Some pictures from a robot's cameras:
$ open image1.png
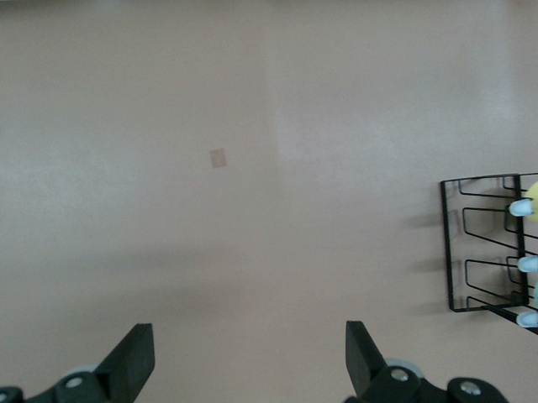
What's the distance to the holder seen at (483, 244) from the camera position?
21.9 inches.
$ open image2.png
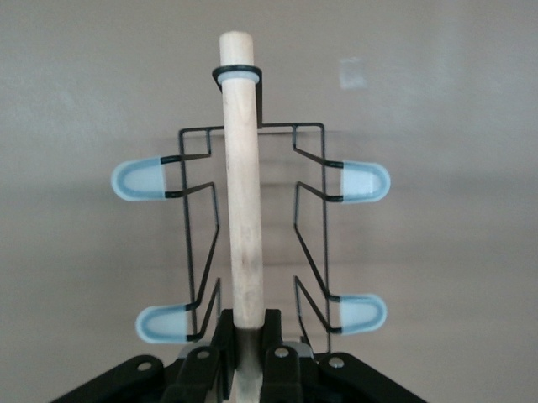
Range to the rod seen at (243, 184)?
5.2 inches.
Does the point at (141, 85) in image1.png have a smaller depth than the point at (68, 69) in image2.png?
No.
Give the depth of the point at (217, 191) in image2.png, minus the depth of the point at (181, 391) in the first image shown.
-7.9 inches.
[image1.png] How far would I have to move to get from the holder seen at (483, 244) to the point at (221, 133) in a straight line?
19.2 inches.
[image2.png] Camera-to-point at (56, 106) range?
13.4 inches.
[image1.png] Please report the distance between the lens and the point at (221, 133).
21.4 inches.
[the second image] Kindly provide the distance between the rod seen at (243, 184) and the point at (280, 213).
9.1 inches.
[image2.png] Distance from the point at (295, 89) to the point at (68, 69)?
9.3 inches.
